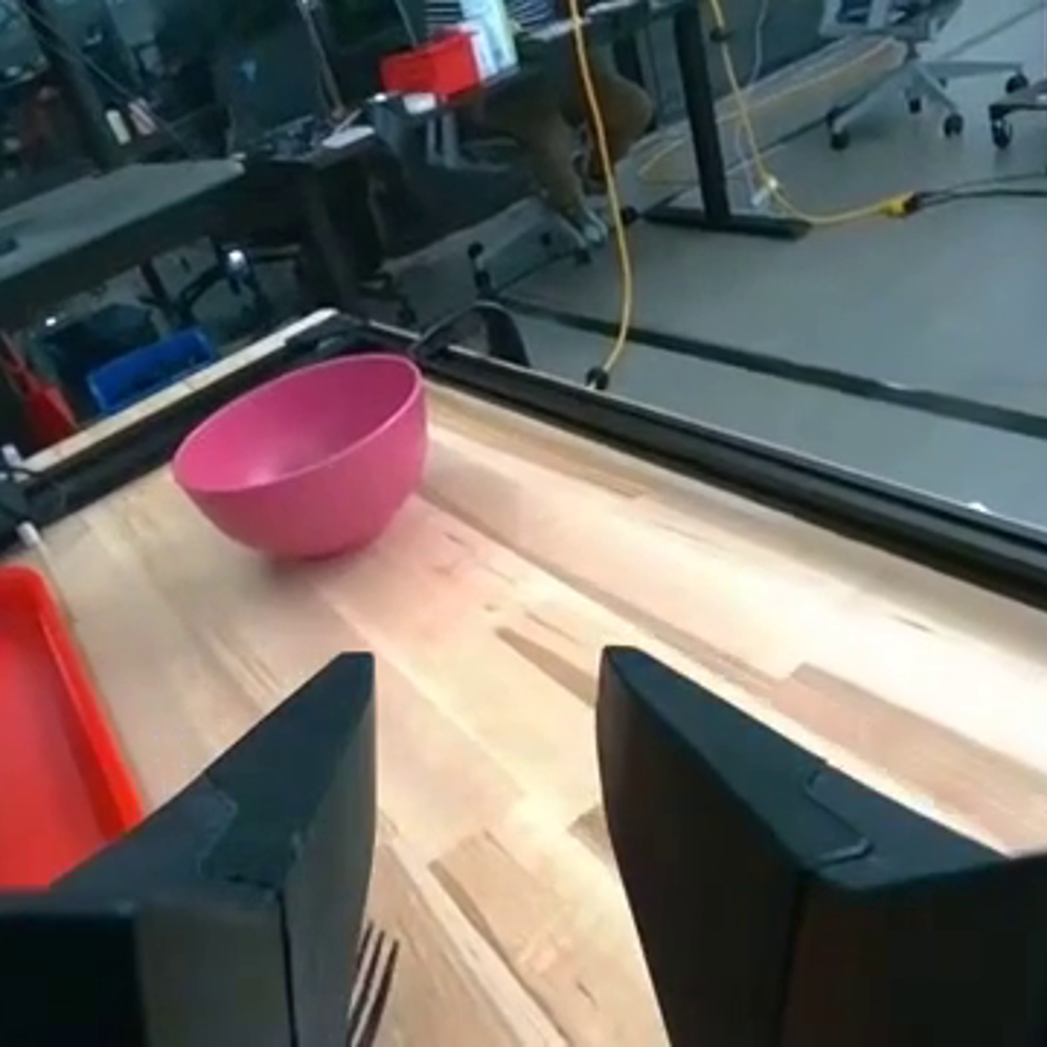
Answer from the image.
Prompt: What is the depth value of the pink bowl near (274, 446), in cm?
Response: 60.4 centimeters from the camera.

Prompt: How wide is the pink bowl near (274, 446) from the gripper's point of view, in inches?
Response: I'd put it at 5.2 inches.

